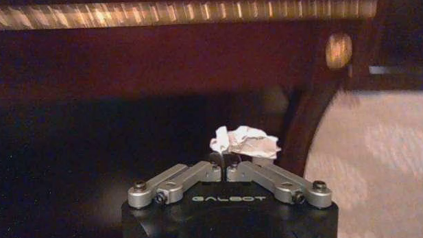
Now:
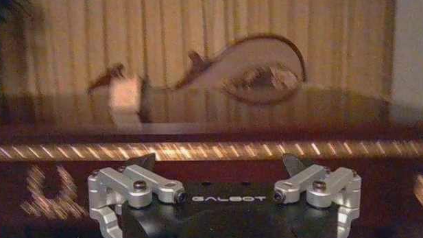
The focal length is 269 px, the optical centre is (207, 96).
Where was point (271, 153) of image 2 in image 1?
[193, 15]
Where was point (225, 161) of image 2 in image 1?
[144, 24]
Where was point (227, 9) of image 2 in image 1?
out of view
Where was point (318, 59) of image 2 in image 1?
out of view
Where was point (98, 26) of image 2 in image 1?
out of view
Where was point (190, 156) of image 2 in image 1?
[104, 19]
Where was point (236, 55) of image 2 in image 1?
out of view
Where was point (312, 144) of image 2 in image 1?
[235, 3]
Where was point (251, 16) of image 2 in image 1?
out of view
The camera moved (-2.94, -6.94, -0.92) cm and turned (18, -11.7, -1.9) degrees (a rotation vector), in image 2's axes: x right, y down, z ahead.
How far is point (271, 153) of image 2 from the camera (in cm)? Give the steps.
Match in image 1: (193, 15)
Lens distortion: small
Without the rotation = (193, 15) rotated by (-18, 11.7, 1.9) degrees = (249, 102)
Parallax in y = 102 - 153 = -51 px
Pixels from centre = 102 - 96 = 6 px
Depth = (focal length * move down - pixels from centre * move ahead) / parallax = (269 * (-6.94) - 6 * (-0.92)) / (-51) = (-1866.86 - (-5.52)) / (-51) = -1861.34 / (-51) = 36.5 cm
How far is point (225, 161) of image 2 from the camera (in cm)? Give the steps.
Match in image 1: (144, 24)
Lens distortion: small
Without the rotation = (144, 24) rotated by (-18, 11.7, 1.9) degrees = (202, 110)
Parallax in y = 110 - 161 = -51 px
Pixels from centre = 110 - 96 = 14 px
Depth = (focal length * move down - pixels from centre * move ahead) / parallax = (269 * (-6.94) - 14 * (-0.92)) / (-51) = (-1866.86 - (-12.88)) / (-51) = -1853.98 / (-51) = 36.4 cm
